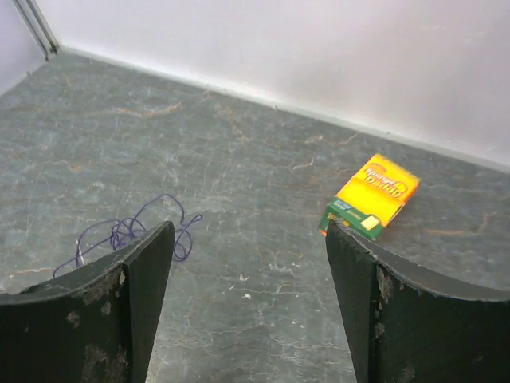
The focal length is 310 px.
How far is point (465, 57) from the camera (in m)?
0.441
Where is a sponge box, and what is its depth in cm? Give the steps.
Pixel: (367, 203)
Opposite edges: (345, 184), (390, 222)
Apparent span = sqrt((390 - 345)^2 + (222 - 184)^2) = 59 px
Physical span ≈ 7.2 cm
Depth = focal length * physical span / apparent span = 310 * 7.2 / 59 = 37.8 cm
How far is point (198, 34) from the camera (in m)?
0.573
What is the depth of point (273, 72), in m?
0.576
